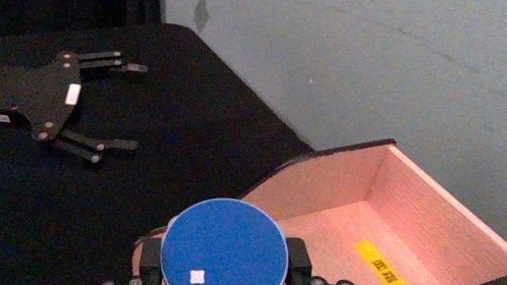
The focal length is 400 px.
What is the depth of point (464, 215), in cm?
23.0
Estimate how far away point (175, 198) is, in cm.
41.5
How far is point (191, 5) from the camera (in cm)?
78.7
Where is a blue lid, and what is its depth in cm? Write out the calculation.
Pixel: (224, 258)
Edges: (161, 258), (287, 258)
Apparent size = 287 − 161 = 126 px
True size ≈ 4.6 cm
Depth = focal length × true size / apparent size = 400 × 4.6 / 126 = 14.6 cm
